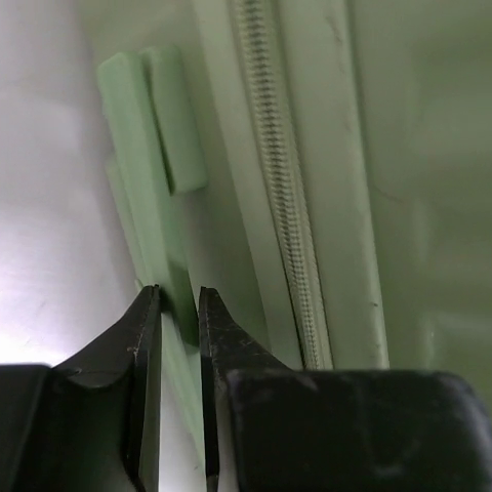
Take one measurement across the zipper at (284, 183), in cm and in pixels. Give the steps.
True size ≈ 1.1 cm
Edge pixels: (265, 187), (303, 180)
Size in pixels = √((303 - 265)² + (187 - 180)²) = 39 px
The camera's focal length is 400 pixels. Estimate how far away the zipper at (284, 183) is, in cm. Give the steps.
Depth = focal length · true size / size in pixels = 400 · 1.1 / 39 = 11.3 cm
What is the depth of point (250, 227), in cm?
13.5
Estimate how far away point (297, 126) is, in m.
0.11
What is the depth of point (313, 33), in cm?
9.9
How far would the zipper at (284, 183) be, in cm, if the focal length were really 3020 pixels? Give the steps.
Depth = focal length · true size / size in pixels = 3020 · 1.1 / 39 = 85.2 cm
